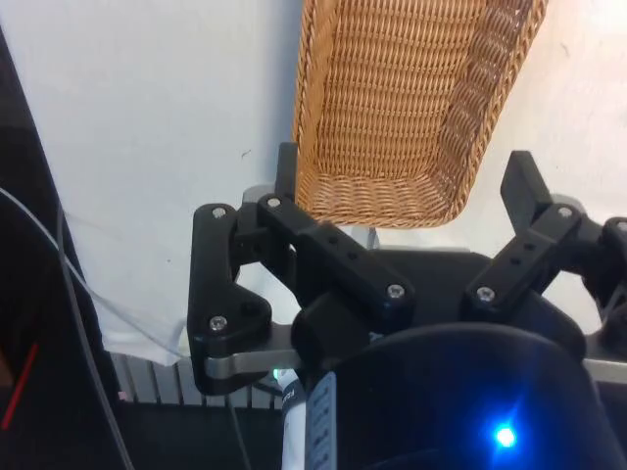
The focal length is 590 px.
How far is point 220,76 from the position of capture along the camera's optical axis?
59.5 cm

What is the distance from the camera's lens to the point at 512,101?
60.8 centimetres

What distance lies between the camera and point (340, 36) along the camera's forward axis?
546mm

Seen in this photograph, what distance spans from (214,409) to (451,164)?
69.0 cm

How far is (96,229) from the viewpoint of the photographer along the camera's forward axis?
2.474ft

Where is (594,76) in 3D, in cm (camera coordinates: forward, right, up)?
(58.6, 27.2, 16.5)

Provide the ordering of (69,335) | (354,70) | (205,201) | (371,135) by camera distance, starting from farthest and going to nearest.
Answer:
(69,335), (205,201), (371,135), (354,70)

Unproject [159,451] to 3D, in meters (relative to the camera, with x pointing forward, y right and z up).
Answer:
(1.037, -0.270, -0.357)

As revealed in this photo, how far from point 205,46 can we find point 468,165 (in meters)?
0.280

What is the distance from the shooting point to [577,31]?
21.80 inches

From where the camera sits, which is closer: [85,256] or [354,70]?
[354,70]

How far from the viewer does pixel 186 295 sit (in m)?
0.846

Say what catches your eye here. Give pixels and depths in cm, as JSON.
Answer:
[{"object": "wicker basket", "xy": [402, 108], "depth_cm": 59.9}]

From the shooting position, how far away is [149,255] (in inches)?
30.97

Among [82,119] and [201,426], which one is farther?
[201,426]

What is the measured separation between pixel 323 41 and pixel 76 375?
790 millimetres

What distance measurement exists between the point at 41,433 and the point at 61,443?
36 mm

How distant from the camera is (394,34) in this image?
54.5 cm
